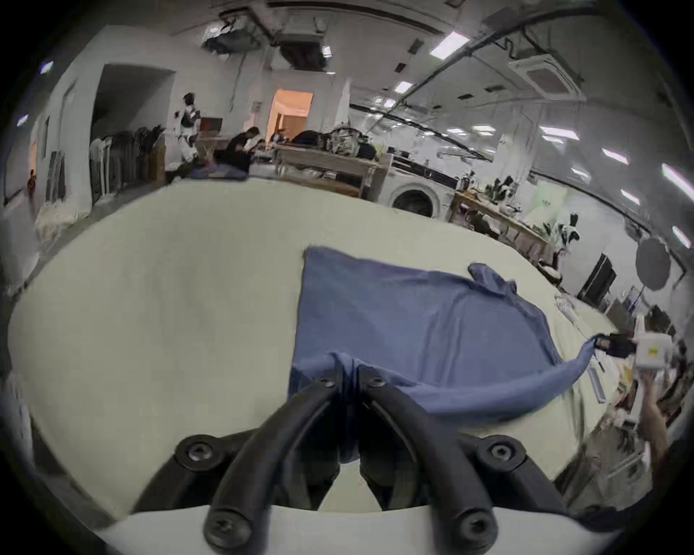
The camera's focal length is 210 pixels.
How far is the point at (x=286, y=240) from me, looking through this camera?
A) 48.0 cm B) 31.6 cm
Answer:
A) 48.0 cm
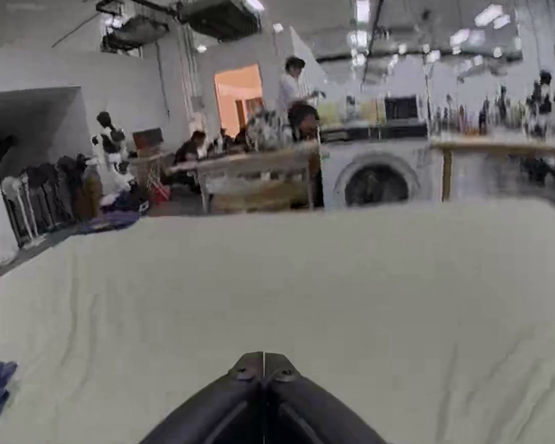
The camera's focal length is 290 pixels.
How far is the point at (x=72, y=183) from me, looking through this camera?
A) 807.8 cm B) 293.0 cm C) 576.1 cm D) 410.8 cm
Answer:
D) 410.8 cm
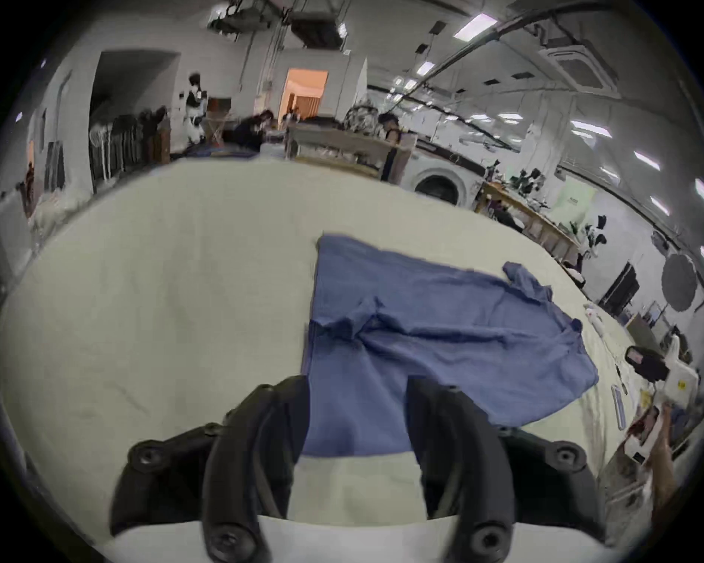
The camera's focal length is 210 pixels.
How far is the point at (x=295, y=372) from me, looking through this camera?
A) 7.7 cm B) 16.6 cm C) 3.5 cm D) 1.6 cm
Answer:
B) 16.6 cm
